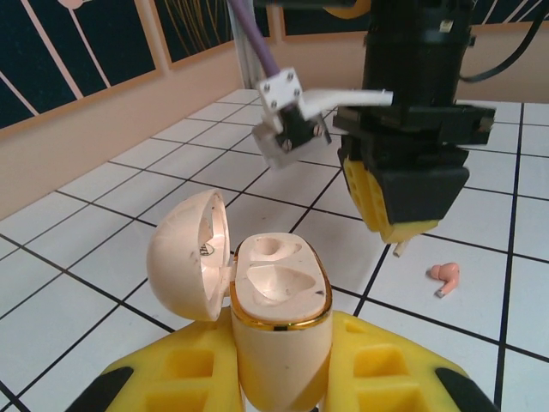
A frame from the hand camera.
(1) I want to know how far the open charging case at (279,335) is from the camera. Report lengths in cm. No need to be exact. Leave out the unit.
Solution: 6
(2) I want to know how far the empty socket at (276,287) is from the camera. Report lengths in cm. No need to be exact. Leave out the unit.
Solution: 8
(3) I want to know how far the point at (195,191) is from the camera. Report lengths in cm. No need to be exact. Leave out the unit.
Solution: 47
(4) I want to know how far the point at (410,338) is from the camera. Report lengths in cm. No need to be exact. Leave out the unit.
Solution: 25
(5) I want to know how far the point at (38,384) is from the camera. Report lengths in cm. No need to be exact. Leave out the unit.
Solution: 26
